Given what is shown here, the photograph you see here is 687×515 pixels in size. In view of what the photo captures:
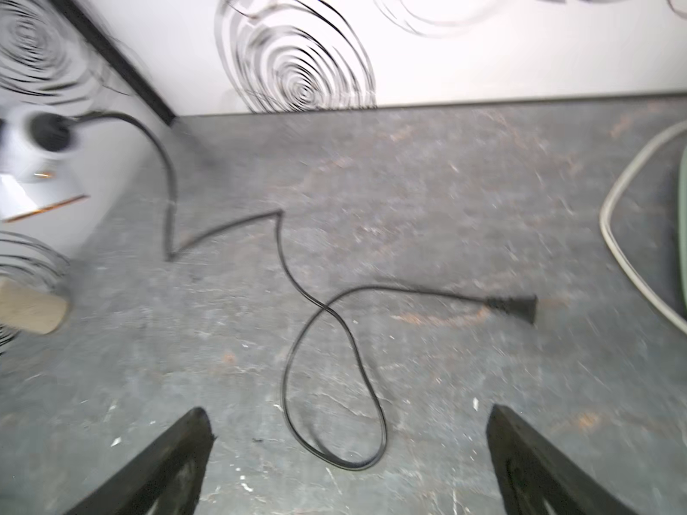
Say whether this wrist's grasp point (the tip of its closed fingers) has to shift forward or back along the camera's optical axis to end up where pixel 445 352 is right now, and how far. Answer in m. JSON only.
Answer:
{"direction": "forward", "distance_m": 0.202}

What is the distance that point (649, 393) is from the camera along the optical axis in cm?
23.2

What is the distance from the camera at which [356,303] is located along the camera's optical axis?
35.5cm

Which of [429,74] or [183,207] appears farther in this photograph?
[183,207]

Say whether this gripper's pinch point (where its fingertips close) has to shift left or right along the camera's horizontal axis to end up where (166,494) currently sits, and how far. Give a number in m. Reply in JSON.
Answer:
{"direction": "left", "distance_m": 0.049}

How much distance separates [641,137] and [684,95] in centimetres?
8.1

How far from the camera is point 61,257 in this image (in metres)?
0.646

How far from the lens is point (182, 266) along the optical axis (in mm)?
488

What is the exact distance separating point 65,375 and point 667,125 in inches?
34.64

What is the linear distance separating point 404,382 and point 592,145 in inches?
13.74

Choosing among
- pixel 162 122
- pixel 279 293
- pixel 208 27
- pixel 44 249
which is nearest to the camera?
pixel 279 293

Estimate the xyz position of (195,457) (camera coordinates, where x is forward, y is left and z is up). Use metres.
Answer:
(0.087, 0.044, -0.056)

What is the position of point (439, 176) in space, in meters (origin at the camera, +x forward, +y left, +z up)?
(0.398, -0.135, 0.106)

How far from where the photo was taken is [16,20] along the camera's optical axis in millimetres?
539

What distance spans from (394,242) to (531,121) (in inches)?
9.76

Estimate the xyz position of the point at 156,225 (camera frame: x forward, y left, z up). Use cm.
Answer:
(56.2, 35.8, 5.7)

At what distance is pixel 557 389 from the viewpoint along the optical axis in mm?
253

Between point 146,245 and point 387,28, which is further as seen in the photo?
point 146,245

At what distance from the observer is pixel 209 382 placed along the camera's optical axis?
14.66 inches

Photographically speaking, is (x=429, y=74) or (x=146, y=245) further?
(x=146, y=245)

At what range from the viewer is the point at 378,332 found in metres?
0.330

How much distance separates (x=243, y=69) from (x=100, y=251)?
444mm

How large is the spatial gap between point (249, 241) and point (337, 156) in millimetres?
195

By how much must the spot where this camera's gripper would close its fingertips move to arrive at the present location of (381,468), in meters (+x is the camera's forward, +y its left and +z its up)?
(0.176, -0.033, -0.135)

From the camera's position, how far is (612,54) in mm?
354

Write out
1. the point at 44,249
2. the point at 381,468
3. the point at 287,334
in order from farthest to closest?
1. the point at 44,249
2. the point at 287,334
3. the point at 381,468

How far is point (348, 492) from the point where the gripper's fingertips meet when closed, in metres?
0.235
